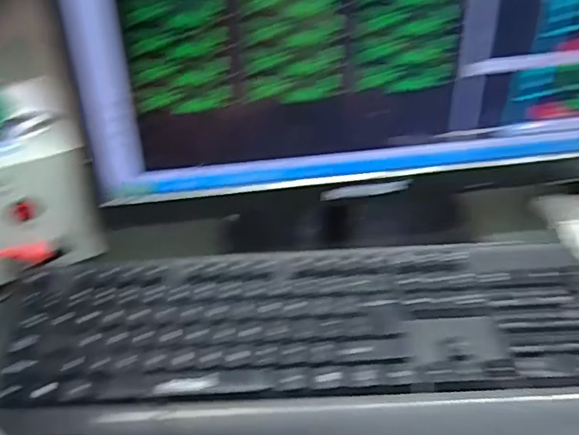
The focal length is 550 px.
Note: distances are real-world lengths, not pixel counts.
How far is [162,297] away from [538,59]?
32.9cm

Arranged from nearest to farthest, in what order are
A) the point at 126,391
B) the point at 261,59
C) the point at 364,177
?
the point at 126,391, the point at 261,59, the point at 364,177

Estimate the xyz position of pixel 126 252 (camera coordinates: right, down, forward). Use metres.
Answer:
(-0.152, 0.033, 0.497)

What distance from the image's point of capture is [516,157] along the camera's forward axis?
1.591 ft

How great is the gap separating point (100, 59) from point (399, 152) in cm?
24.5

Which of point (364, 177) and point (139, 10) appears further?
point (364, 177)

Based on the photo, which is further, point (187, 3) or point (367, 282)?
point (367, 282)

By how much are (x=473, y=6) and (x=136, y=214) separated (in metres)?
0.314

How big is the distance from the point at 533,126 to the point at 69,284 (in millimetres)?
391

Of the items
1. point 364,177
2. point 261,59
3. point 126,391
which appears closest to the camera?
point 126,391

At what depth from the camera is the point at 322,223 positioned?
1.803ft

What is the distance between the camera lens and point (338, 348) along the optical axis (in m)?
0.381

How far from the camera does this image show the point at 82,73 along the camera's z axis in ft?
1.259

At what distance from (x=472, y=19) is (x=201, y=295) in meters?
0.279

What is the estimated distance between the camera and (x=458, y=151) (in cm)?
47.1

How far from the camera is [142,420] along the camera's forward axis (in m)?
0.342

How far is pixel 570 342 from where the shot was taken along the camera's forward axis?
39.5 centimetres

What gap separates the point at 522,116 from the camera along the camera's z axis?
18.28 inches

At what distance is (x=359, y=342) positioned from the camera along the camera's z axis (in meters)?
0.387

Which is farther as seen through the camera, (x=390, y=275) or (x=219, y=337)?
(x=390, y=275)

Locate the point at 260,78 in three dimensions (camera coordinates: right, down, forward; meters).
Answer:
(-0.022, -0.101, 0.410)

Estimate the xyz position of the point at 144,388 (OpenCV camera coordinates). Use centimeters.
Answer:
(-9.7, 11.4, 35.5)

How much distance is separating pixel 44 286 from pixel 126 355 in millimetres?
103
